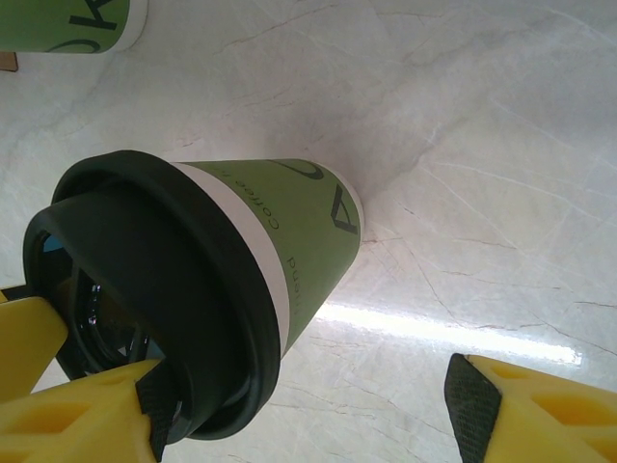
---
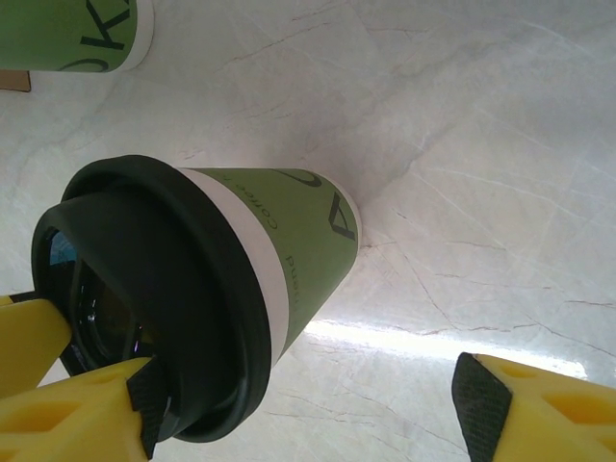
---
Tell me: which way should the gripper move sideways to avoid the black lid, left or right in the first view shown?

right

